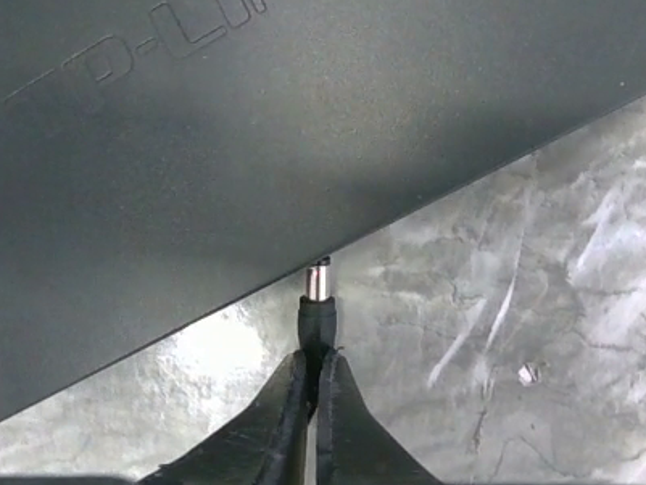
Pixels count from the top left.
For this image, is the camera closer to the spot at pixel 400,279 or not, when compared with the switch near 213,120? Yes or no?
no

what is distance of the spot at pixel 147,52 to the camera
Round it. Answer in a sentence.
From the viewpoint of this photo, the spot at pixel 147,52 is 12 centimetres away.

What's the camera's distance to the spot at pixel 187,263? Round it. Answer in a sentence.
In camera coordinates, the spot at pixel 187,263 has a depth of 12 centimetres.

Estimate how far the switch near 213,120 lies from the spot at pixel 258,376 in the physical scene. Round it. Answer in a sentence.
The switch near 213,120 lies at a distance from the spot at pixel 258,376 of about 6 centimetres.

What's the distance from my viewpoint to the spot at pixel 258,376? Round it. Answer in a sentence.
The range from the camera to the spot at pixel 258,376 is 15 centimetres.

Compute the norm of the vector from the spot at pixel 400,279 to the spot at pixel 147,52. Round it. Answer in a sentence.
Measured point to point, the spot at pixel 400,279 and the spot at pixel 147,52 are 7 centimetres apart.

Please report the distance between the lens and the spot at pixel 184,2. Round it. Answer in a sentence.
The spot at pixel 184,2 sits 12 centimetres from the camera.

